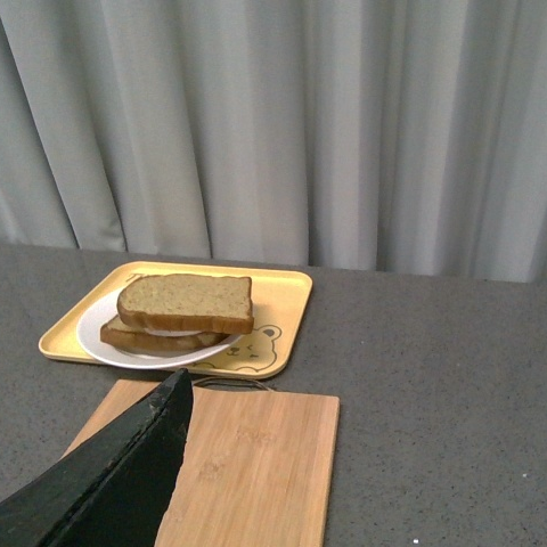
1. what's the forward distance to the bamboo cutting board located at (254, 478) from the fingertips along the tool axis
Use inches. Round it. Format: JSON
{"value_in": 7}
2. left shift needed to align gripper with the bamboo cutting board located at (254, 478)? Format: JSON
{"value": true}
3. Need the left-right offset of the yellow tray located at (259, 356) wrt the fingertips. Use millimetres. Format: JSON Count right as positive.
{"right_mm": -95}
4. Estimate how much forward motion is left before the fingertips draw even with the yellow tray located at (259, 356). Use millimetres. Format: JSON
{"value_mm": 339}
